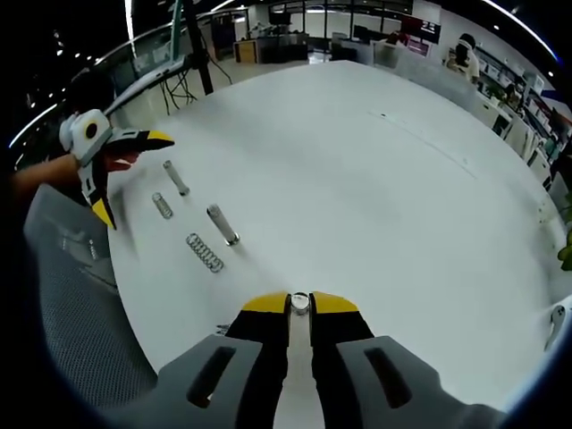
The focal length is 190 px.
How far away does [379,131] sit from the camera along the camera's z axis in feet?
1.040

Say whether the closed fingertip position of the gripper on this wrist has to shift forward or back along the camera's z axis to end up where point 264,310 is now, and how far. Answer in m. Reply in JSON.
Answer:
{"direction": "back", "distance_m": 0.044}

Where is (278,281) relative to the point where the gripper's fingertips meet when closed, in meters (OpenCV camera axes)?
(-0.018, 0.002, 0.043)

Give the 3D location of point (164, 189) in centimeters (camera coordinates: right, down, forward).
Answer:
(-20.5, -3.8, 24.9)

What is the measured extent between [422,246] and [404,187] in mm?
91

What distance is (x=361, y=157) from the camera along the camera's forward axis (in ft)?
0.878

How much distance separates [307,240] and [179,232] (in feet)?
0.510

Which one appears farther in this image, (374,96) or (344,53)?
(344,53)

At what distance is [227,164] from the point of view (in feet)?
0.884

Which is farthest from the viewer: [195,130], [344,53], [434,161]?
[344,53]

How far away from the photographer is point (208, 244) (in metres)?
0.193

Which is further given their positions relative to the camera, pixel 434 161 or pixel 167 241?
pixel 434 161

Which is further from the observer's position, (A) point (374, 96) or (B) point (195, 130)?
(A) point (374, 96)

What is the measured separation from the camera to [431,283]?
6.00 inches

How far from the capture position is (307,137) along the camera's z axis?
0.302 metres

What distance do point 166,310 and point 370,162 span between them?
32.8cm

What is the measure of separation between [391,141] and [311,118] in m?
0.161

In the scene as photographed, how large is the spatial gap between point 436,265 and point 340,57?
4339 mm

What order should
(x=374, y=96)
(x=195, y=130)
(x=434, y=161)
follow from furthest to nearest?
1. (x=374, y=96)
2. (x=195, y=130)
3. (x=434, y=161)

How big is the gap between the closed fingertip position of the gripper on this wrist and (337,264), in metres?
0.064

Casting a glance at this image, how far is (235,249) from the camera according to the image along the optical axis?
0.188 m

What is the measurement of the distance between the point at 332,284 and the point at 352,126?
0.962 feet

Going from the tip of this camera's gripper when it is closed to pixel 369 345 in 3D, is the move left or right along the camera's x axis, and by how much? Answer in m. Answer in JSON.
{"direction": "right", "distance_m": 0.023}

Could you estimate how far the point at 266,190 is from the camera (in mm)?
233

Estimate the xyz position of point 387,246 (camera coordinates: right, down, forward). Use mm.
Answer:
(101, 36, 183)

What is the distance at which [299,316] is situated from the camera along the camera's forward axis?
148mm

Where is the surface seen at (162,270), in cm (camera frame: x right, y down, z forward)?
(-15.1, 6.6, 17.3)
